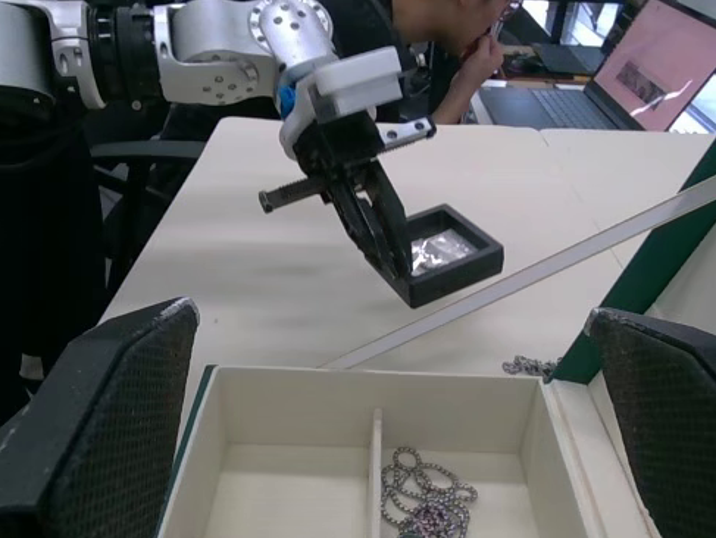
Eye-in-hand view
Find which of the spot at pixel [222, 275] and the spot at pixel [47, 381] lies farther from the camera. Probably the spot at pixel [222, 275].
Work out how far the spot at pixel [602, 72] is from the camera's viewpoint. Roughly 49.7in.
Estimate the camera's range to the spot at pixel [212, 40]. Somewhere near 13.6in.
What's the distance to the spot at pixel [466, 437] from the camera position? Roughly 12.2in from the viewpoint.
Could you figure out which of the spot at pixel [396, 131] and the spot at pixel [412, 381] is farther away? My answer is the spot at pixel [396, 131].
